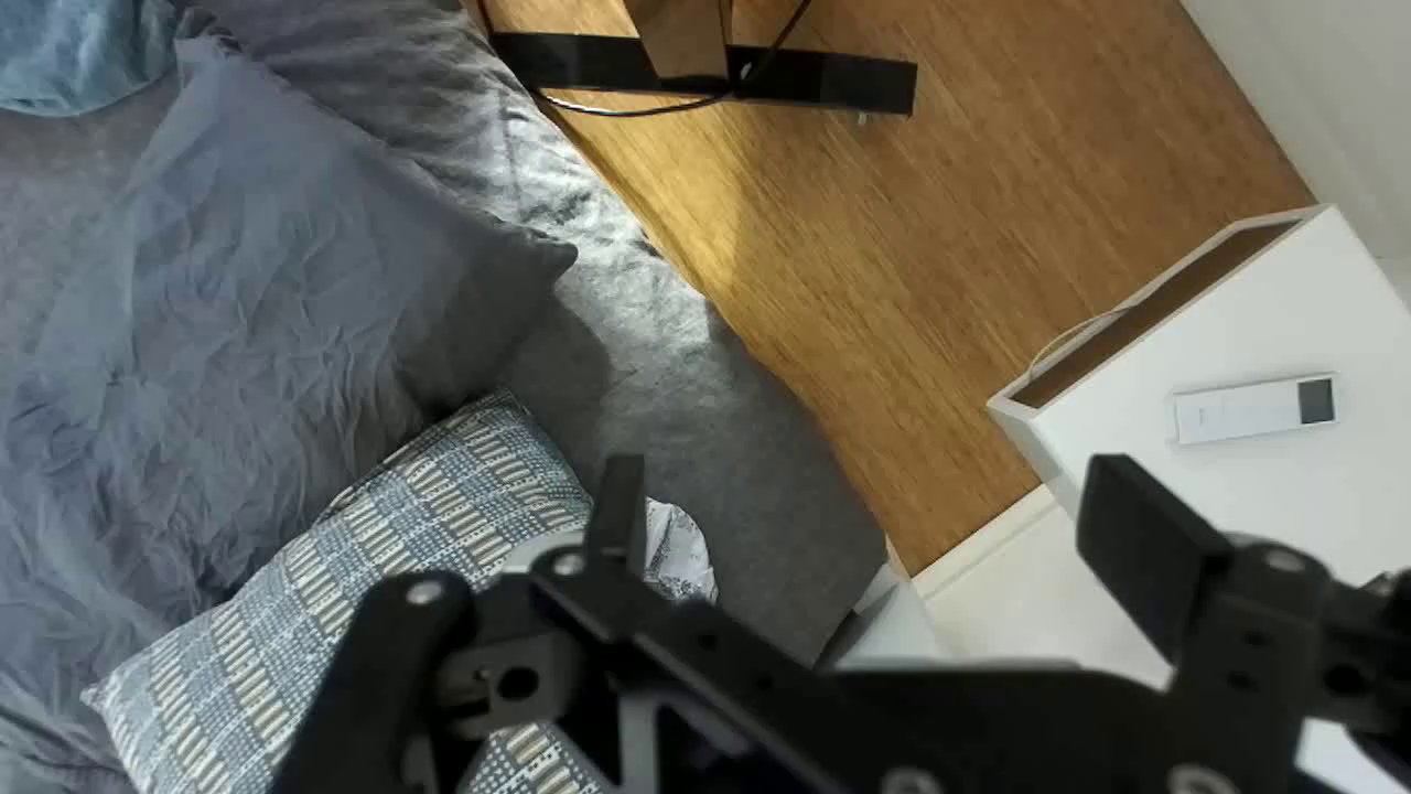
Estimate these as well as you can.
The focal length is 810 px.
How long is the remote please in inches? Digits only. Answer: 5.0
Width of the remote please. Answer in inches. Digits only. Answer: 1.8
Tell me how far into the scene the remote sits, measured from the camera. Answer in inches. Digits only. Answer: 26.1
